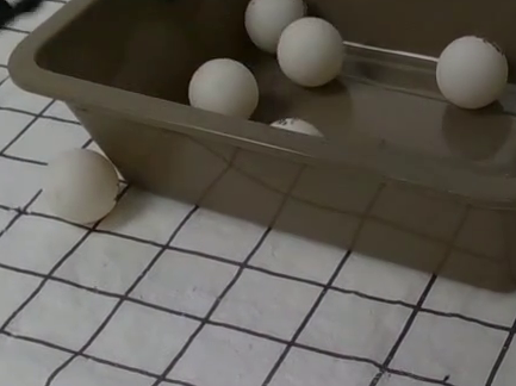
**Question:** Would you need to subtract from the ball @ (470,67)'s x-coordinate to reach the centre's x?
Options: yes | no
**Answer:** yes

**Question:** Would panning the wrist camera slightly left bring the ball nearer the image centre?
Options: no | yes
**Answer:** no

